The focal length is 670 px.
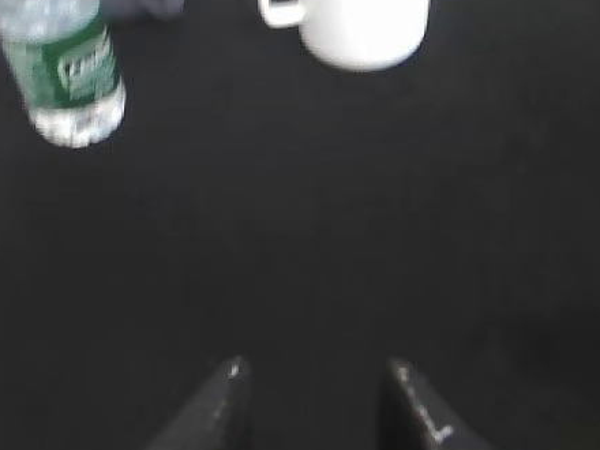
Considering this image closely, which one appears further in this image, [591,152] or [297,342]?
[591,152]

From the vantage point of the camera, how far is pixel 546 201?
375 millimetres

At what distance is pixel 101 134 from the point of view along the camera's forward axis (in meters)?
0.409

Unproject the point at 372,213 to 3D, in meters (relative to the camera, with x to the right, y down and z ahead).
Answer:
(0.040, -0.006, 0.369)

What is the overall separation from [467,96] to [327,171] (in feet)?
0.370

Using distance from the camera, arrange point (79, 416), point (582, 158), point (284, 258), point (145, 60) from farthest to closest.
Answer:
point (145, 60) → point (582, 158) → point (284, 258) → point (79, 416)

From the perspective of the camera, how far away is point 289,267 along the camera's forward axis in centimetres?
34.6

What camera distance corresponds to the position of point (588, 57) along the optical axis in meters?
0.459

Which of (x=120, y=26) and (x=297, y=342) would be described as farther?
(x=120, y=26)

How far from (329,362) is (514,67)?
0.256 m

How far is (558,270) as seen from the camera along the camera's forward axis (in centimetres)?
34.4

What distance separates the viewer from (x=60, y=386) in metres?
0.304

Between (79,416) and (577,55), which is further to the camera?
(577,55)

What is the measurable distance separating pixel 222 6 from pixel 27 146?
185 millimetres

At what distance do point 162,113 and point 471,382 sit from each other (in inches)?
9.75

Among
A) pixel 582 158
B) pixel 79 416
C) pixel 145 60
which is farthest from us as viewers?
pixel 145 60

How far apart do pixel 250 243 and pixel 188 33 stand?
199 mm

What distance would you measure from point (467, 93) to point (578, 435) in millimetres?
229

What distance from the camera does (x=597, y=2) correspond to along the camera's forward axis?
503 mm

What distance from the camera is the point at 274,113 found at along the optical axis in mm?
424

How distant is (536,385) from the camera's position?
0.996ft

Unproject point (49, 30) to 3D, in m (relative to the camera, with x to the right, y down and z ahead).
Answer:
(-0.129, -0.100, 0.349)

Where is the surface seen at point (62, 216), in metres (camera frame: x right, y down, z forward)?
(-0.131, -0.005, 0.369)
